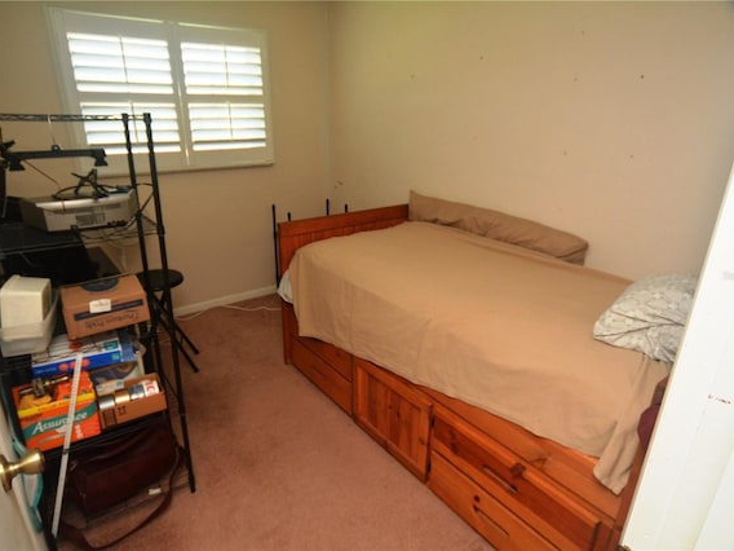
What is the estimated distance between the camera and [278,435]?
6.92ft

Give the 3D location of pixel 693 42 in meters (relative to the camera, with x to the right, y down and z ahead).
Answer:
(1.28, -0.91, 1.70)

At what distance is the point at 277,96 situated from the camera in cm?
335

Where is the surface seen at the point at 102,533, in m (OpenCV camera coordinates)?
(-0.99, 0.97, 1.57)

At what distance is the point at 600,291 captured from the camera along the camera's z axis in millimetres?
1848

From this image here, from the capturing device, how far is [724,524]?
17.4 inches

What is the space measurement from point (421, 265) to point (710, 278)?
1.67 meters

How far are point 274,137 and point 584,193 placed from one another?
2.34 meters

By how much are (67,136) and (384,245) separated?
2071mm

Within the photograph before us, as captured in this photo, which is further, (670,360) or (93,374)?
(93,374)

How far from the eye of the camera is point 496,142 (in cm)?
249

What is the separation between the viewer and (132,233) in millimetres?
1548

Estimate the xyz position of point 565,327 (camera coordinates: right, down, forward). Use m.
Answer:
(0.69, 0.18, 1.51)

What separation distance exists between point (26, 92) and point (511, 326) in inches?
115

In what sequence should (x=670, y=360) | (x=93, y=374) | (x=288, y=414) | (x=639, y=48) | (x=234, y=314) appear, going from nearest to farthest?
(x=670, y=360), (x=93, y=374), (x=639, y=48), (x=288, y=414), (x=234, y=314)

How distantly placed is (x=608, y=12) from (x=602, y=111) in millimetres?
416

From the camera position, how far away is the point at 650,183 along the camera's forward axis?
1905mm

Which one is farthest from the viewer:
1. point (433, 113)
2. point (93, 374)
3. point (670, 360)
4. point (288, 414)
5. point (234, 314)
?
point (234, 314)

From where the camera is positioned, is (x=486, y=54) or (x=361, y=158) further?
(x=361, y=158)

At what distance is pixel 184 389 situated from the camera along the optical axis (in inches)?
95.3

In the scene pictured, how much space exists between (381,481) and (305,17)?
10.8ft

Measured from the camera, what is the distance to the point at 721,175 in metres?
1.70

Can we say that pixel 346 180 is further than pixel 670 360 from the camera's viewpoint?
Yes
